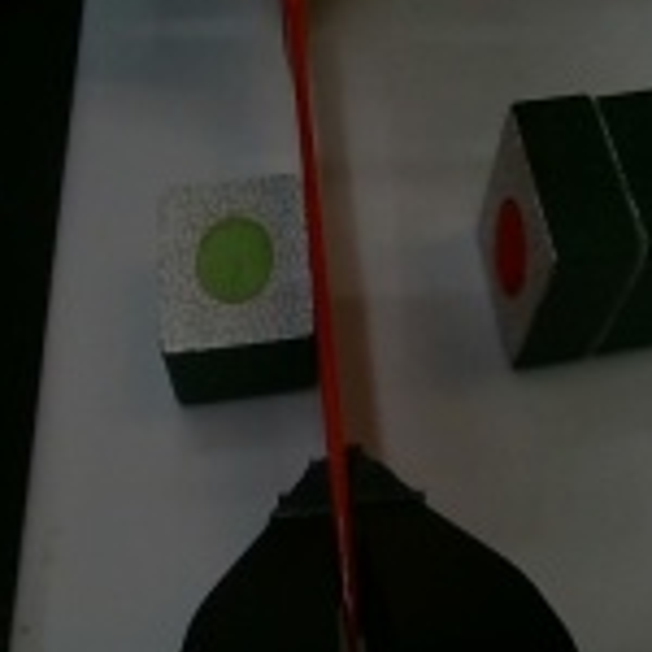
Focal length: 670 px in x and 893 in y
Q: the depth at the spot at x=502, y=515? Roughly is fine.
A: 0.16 m
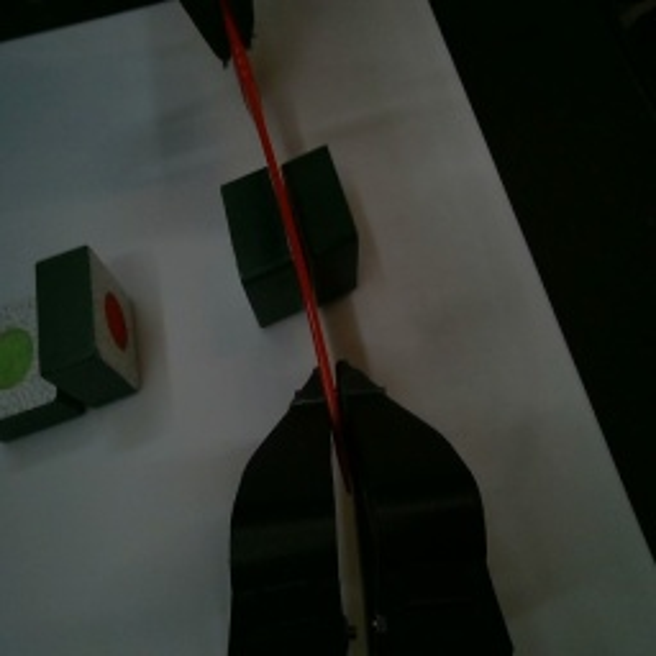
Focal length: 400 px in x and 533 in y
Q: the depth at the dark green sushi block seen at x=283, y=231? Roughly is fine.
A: 0.14 m
